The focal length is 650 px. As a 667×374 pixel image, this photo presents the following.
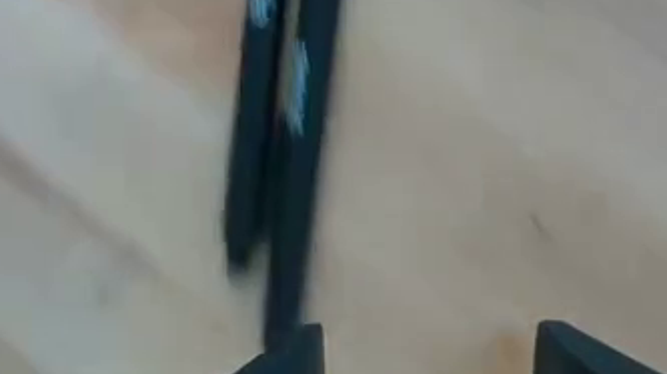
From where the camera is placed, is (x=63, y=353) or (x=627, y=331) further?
(x=63, y=353)

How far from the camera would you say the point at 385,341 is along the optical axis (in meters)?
0.159

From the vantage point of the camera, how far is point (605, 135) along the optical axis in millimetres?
146

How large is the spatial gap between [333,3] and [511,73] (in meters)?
0.046

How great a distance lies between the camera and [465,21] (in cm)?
15.7

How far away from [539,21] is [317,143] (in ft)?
0.196

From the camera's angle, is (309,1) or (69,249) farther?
(69,249)

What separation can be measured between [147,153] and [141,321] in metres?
0.046

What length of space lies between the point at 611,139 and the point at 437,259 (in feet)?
0.160

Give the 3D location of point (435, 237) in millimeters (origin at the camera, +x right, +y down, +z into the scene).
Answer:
(25, 12, 157)

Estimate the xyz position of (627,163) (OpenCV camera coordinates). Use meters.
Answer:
(0.067, -0.006, 0.144)

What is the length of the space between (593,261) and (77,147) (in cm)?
14.2

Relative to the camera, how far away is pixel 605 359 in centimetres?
8.5

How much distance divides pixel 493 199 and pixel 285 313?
59mm

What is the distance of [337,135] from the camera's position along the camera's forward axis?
0.543 feet

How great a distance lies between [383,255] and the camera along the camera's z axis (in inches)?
6.32

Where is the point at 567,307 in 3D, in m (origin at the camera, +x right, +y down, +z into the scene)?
(0.055, 0.028, 0.147)

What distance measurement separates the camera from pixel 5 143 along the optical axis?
199mm

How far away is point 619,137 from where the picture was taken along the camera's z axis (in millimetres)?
145

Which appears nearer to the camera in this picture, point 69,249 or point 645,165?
point 645,165

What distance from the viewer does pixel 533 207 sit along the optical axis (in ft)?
0.492
